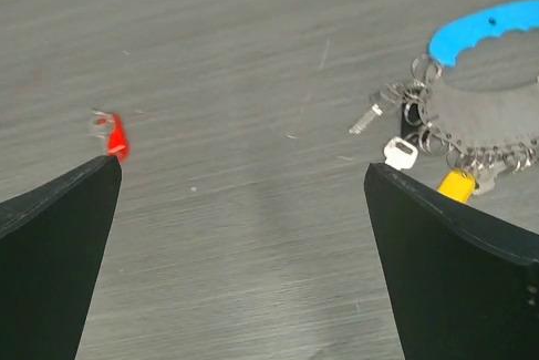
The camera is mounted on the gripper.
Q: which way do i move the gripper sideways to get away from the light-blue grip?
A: left
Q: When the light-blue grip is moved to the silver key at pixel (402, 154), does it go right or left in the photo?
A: left
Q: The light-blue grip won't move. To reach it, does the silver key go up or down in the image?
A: up
